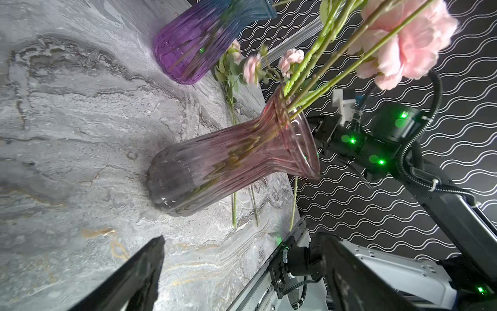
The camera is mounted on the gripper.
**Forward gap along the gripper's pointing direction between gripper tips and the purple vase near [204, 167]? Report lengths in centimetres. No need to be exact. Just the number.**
11

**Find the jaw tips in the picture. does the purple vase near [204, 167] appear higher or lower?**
higher

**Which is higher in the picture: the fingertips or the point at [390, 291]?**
the fingertips

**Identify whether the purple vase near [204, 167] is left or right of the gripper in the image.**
left

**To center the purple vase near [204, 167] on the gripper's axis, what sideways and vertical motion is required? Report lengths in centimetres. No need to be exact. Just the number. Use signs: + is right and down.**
(-5, 2)

